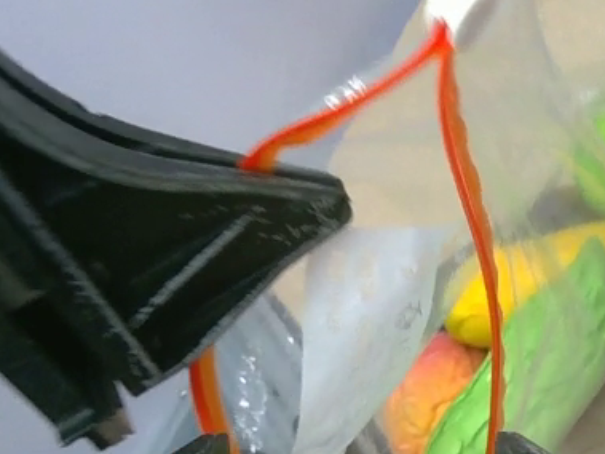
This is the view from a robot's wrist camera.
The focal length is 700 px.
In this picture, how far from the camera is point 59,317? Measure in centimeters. 17.5 cm.
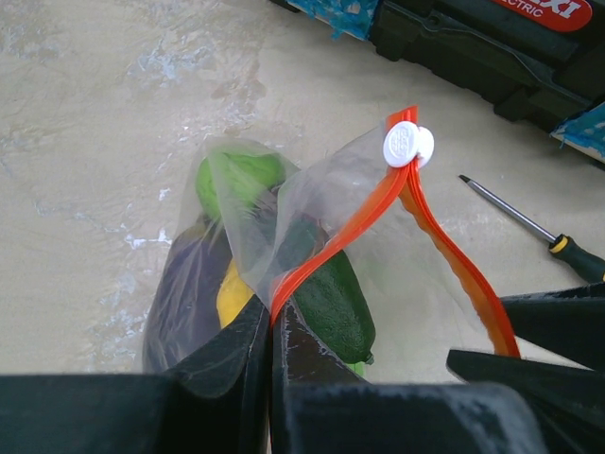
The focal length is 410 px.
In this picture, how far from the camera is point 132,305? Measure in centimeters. 34.6 cm.
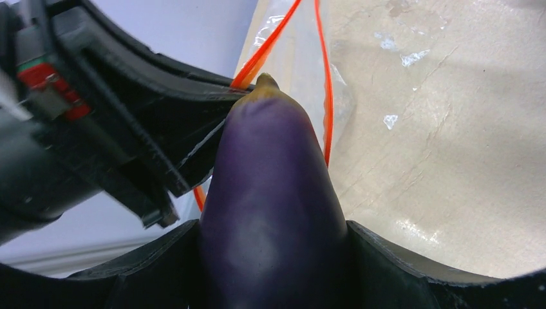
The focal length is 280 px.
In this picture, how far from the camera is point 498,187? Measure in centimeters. 24.7 cm.
